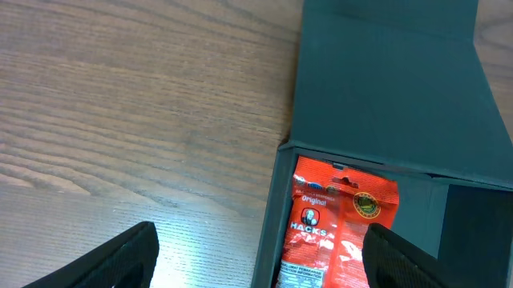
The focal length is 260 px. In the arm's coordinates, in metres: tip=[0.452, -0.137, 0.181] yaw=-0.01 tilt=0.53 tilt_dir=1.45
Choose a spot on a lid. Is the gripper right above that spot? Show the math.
Lid: pixel (396, 107)
Going straight down, the gripper lands at: (246, 187)
Gap right in the picture ≈ 0.136 m
Gap up in the picture ≈ 0.079 m
Picture right, in the arm's axes = (cos(yaw), sin(yaw)) = (cos(-0.01), sin(-0.01)) = (1.000, -0.010)
Picture up, in the arm's axes = (-sin(yaw), cos(yaw)) = (0.010, 1.000)
Move = gap right · picture right + gap up · picture up = 0.136 · (1.000, -0.010) + 0.079 · (0.010, 1.000) = (0.137, 0.078) m
Goal = tip + move = (0.452, -0.137) + (0.137, 0.078) = (0.589, -0.059) m
Length of the move = √(0.137² + 0.078²) = 0.158 m
Lined up (within 0.02 m)? 0.158 ≥ 0.02, so no
